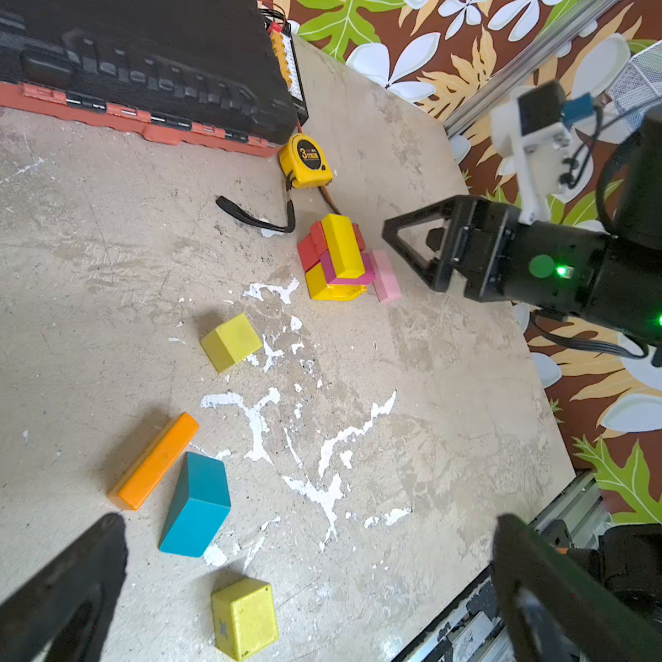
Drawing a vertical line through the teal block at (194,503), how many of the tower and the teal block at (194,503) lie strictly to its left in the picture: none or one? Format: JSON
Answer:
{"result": "none"}
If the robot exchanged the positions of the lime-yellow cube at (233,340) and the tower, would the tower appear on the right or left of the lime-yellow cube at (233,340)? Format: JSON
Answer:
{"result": "left"}
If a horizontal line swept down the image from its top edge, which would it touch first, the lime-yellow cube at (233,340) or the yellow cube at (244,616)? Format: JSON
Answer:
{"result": "the lime-yellow cube"}
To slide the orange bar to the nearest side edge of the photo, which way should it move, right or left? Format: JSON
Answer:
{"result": "left"}
